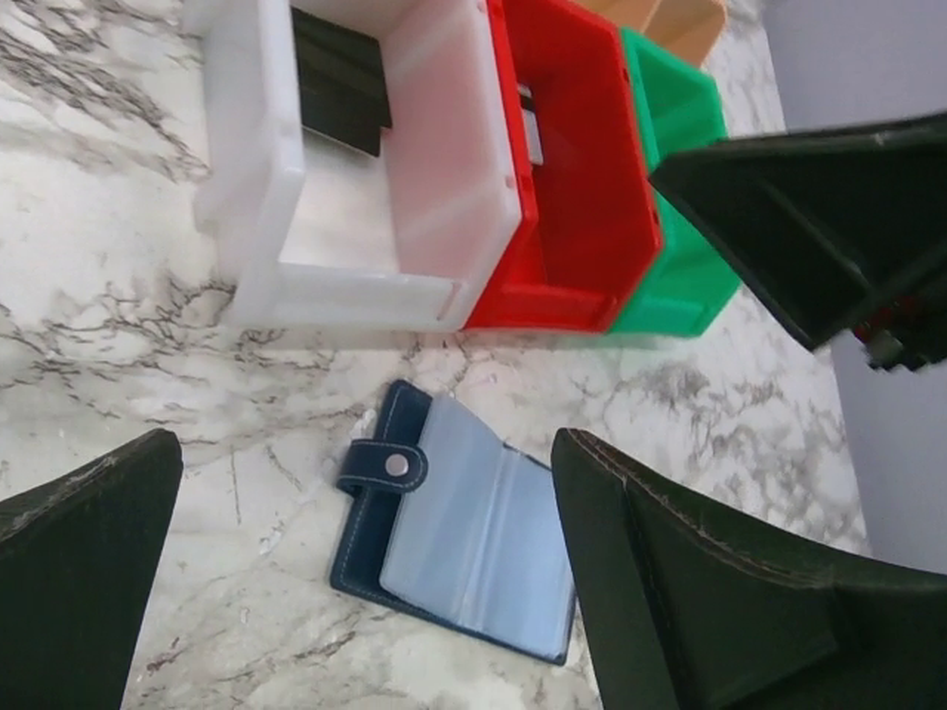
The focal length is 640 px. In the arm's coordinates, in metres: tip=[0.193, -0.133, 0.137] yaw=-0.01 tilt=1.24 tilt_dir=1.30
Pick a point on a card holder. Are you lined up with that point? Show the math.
Card holder: at (452, 550)
Spot straight below the gripper: (178, 485)
Gap right in the picture ≈ 0.127 m
Gap up in the picture ≈ -0.025 m
Picture right, in the arm's axes = (cos(yaw), sin(yaw)) = (cos(-0.01), sin(-0.01)) = (1.000, -0.010)
Picture up, in the arm's axes = (-sin(yaw), cos(yaw)) = (0.010, 1.000)
Move = gap right * picture right + gap up * picture up = 0.127 * (1.000, -0.010) + (-0.025) * (0.010, 1.000) = (0.127, -0.026) m
Goal = tip + move = (0.193, -0.133) + (0.127, -0.026) = (0.320, -0.159) m
Length of the move = sqrt(0.127^2 + (-0.026)^2) = 0.130 m
Lined up (within 0.02 m)? 0.130 >= 0.02, so no
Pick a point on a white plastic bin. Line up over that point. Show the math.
White plastic bin: at (364, 237)
Spot straight below the gripper: (178, 485)
Gap right in the picture ≈ 0.081 m
Gap up in the picture ≈ 0.129 m
Picture right, in the arm's axes = (cos(yaw), sin(yaw)) = (cos(-0.01), sin(-0.01)) = (1.000, -0.010)
Picture up, in the arm's axes = (-sin(yaw), cos(yaw)) = (0.010, 1.000)
Move = gap right * picture right + gap up * picture up = 0.081 * (1.000, -0.010) + 0.129 * (0.010, 1.000) = (0.082, 0.128) m
Goal = tip + move = (0.193, -0.133) + (0.082, 0.128) = (0.275, -0.005) m
Length of the move = sqrt(0.082^2 + 0.128^2) = 0.152 m
Lined up before the move (within 0.02 m)? 0.152 >= 0.02, so no
